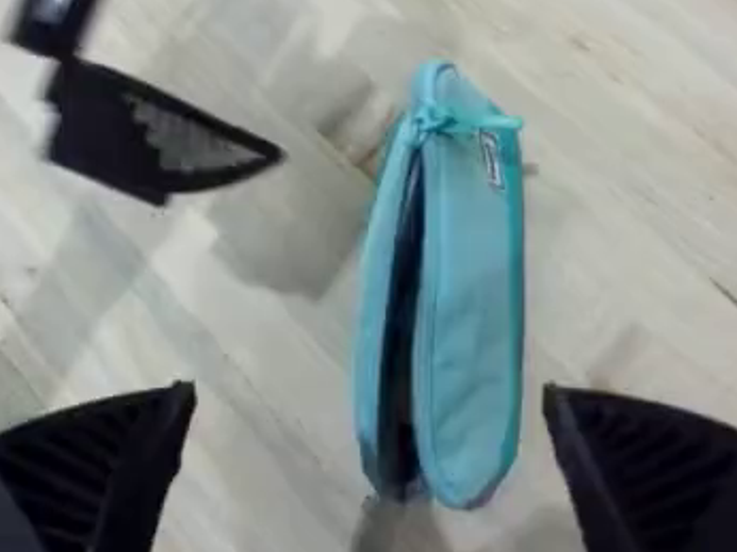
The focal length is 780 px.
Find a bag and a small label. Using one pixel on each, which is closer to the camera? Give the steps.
Bag: at (439, 342), depth ~ 36.8 cm
Small label: at (486, 135), depth ~ 41.9 cm
Depths: 36.8 < 41.9
Answer: bag
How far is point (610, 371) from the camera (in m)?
0.429
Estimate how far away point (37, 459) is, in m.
0.150
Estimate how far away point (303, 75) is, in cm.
50.6
